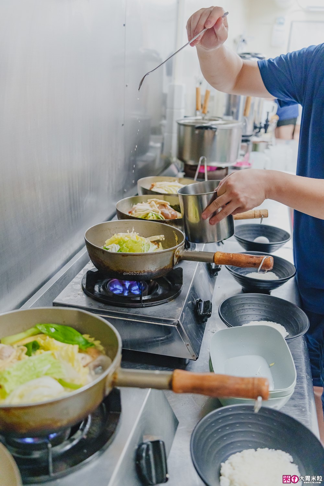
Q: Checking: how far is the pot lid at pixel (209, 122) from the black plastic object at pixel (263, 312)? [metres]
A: Approx. 0.818 metres.
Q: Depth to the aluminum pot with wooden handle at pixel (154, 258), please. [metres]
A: Approx. 0.984 metres.
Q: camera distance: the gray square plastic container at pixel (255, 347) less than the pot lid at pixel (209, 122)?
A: Yes.
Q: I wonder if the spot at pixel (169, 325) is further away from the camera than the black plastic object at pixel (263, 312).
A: No.
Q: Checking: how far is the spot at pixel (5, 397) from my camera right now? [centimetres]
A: Approx. 74.4 centimetres.
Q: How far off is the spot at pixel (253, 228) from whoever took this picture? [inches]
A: Approx. 60.0 inches.
